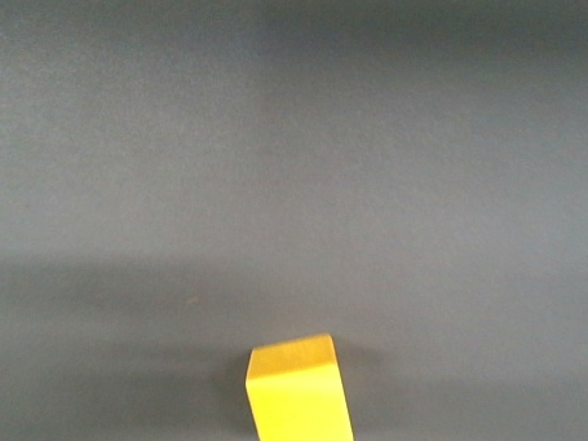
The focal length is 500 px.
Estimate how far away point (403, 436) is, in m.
0.32
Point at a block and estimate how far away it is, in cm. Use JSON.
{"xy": [299, 398], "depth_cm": 25.7}
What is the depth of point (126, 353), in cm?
30.9
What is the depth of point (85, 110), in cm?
27.8
